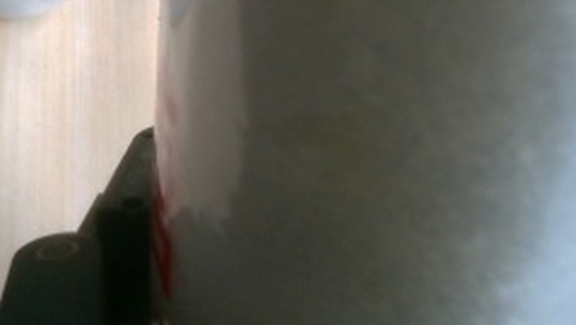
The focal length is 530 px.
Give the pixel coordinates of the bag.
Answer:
(406, 150)

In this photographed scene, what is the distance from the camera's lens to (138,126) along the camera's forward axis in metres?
0.23

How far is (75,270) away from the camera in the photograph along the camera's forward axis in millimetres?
67

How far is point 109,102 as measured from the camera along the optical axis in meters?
0.22

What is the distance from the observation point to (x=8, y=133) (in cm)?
17.4

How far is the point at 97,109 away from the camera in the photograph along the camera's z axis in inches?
8.40

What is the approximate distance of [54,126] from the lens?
7.55 inches

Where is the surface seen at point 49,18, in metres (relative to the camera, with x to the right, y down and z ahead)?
(-0.095, -0.058, 0.198)

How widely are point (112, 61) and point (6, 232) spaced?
0.09 meters

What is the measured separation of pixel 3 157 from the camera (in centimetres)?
17.1

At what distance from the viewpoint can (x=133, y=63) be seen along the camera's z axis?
0.780 feet

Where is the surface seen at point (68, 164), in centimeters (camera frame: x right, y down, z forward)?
(-8.4, 0.1, 19.5)
